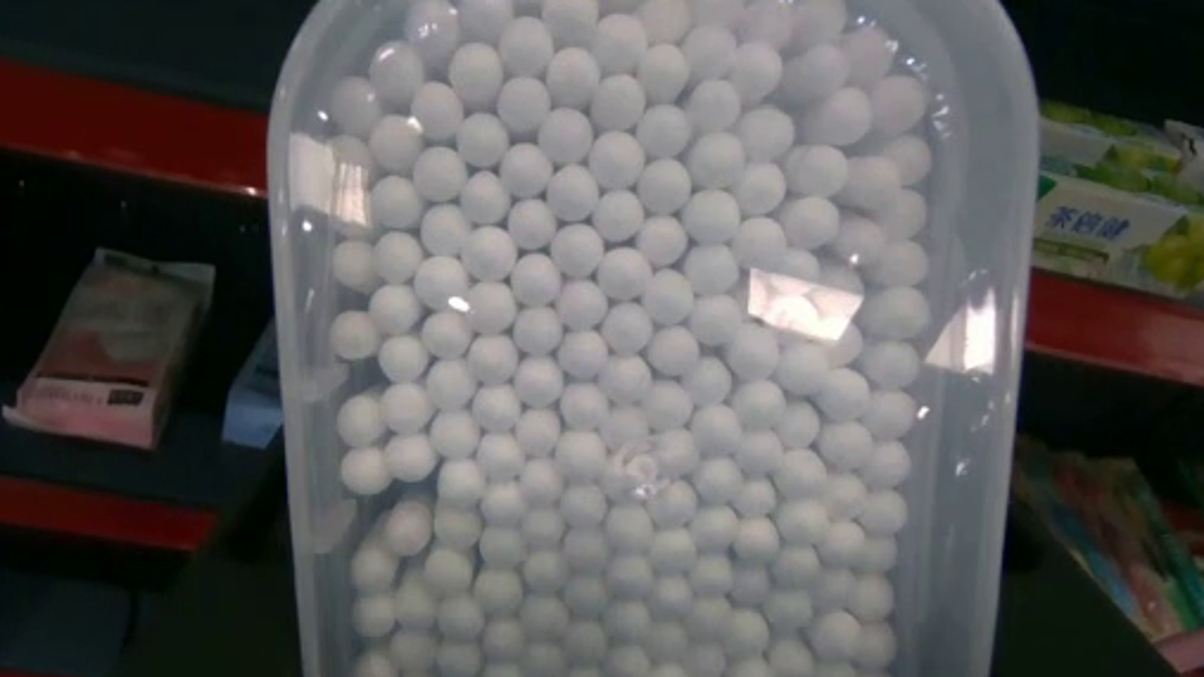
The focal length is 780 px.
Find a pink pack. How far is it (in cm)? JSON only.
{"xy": [96, 393], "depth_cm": 67.3}
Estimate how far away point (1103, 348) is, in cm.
40.7
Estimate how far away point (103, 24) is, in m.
0.361
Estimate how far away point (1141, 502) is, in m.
0.843
